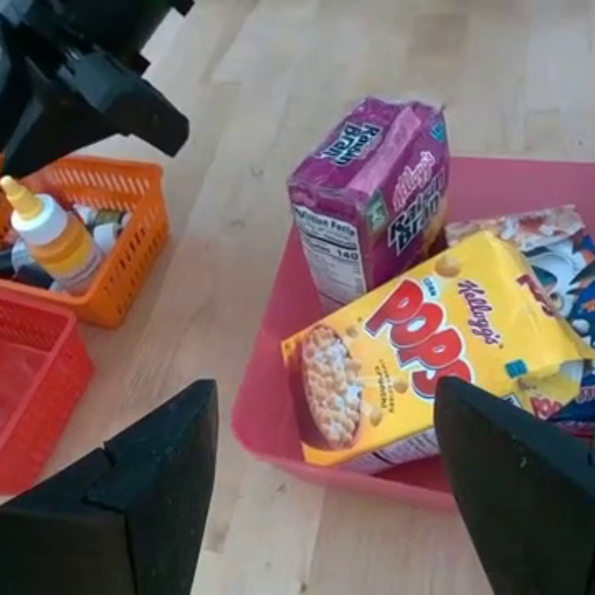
- Would turning the camera to the right make the pink tray at (498, 187) drift toward the edge of the frame?
- no
- If this photo were printed on thin paper and viewed from the front, which side would the yellow box at (455, 321) be on, right or left?
- right
